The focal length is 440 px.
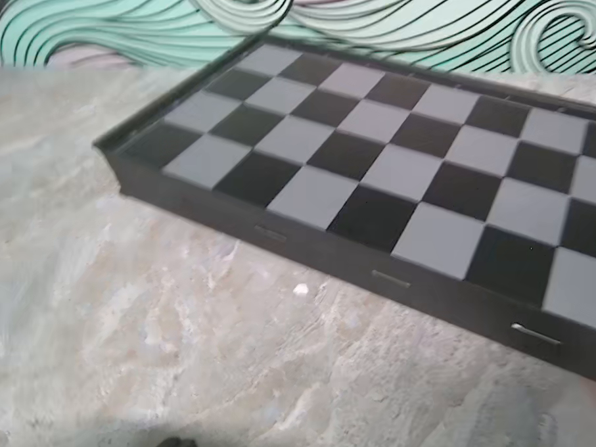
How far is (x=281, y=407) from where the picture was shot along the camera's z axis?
219mm

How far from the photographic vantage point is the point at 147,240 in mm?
309

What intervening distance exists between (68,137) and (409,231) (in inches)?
11.66

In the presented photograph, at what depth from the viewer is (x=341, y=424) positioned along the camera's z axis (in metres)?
0.207

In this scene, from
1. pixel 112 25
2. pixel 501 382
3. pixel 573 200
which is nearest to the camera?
pixel 501 382

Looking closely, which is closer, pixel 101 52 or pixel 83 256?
pixel 83 256

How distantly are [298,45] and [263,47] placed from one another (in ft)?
0.098

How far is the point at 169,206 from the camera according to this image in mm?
316

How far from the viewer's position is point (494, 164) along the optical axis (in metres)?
0.258

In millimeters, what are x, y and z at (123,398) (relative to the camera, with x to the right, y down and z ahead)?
(-79, 78, 241)

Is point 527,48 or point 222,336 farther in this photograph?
point 527,48

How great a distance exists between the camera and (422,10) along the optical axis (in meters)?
0.411

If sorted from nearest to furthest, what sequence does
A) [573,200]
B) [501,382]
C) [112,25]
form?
[501,382], [573,200], [112,25]

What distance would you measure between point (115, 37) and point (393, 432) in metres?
0.457

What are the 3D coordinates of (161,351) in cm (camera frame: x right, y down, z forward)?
(-6.6, 6.1, 25.4)

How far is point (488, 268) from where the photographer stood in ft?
0.678

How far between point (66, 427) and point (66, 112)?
0.269 metres

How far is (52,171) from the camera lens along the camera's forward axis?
37.0cm

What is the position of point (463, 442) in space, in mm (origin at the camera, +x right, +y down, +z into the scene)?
(75, 91, 188)

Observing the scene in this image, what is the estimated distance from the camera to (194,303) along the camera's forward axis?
271 millimetres

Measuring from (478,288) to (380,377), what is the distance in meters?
0.063

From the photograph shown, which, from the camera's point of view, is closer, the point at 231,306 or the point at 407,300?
the point at 407,300

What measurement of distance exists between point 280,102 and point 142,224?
0.120 metres
